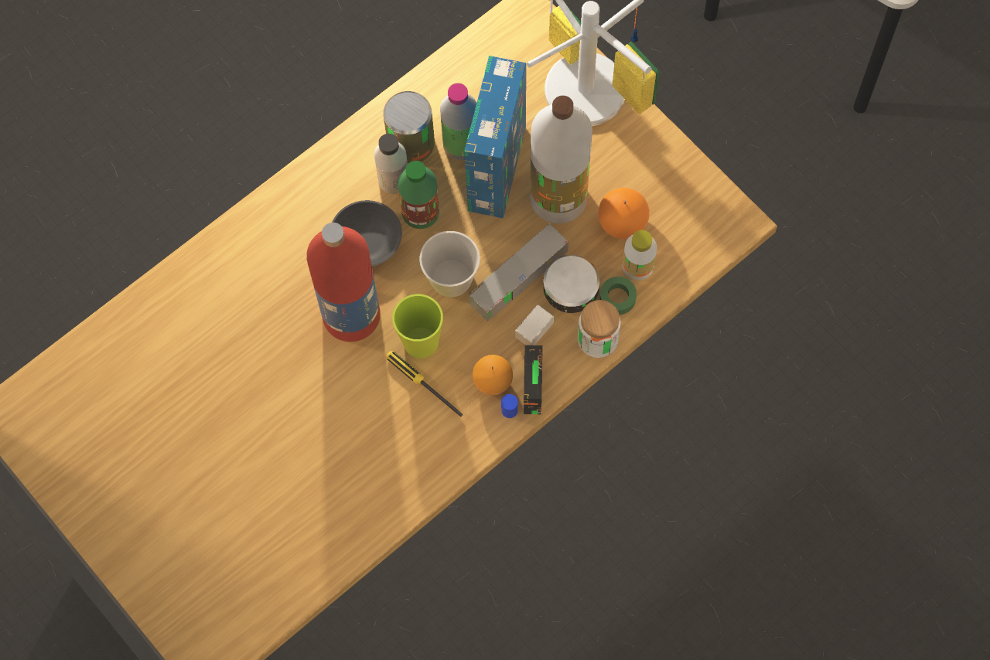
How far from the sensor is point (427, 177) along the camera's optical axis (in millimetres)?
2850

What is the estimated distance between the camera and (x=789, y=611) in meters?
3.678

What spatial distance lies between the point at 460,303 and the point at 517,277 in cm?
9.9

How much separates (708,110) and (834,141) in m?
0.272

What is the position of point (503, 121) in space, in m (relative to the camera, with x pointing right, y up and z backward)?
(0.012, 0.303, -2.787)

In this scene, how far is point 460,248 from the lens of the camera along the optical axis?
9.528 ft

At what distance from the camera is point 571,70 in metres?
3.038

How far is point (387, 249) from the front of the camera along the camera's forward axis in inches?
115.76

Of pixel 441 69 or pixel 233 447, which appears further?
pixel 441 69

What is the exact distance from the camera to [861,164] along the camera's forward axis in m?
4.011

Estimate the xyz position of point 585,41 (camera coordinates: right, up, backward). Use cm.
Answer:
(13.5, 43.2, -286.8)

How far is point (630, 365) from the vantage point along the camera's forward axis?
3859mm

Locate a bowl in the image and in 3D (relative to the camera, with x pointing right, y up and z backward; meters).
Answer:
[373,227], at (-0.188, 0.158, -2.957)

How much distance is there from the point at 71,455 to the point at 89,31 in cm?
157.0

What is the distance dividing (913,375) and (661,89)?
2.651ft

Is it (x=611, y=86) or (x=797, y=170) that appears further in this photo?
(x=797, y=170)

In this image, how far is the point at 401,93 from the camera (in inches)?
114.99

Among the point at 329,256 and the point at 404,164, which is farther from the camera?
the point at 404,164

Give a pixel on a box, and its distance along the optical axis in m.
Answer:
[533,379], 2.795 m
